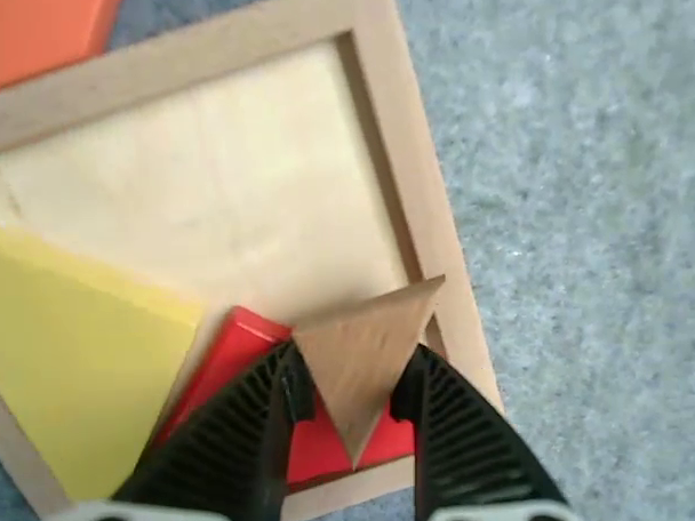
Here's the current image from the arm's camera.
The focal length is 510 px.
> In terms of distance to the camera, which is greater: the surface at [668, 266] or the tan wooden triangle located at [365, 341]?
The surface at [668, 266], I'd say.
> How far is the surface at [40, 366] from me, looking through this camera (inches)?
It's roughly 4.6 in from the lens.
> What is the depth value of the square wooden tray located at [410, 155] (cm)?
Around 10.7 cm.
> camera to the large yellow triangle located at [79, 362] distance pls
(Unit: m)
Around 0.118 m.
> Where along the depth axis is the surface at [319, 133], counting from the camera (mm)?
That's 112 mm.
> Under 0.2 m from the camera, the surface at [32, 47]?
yep
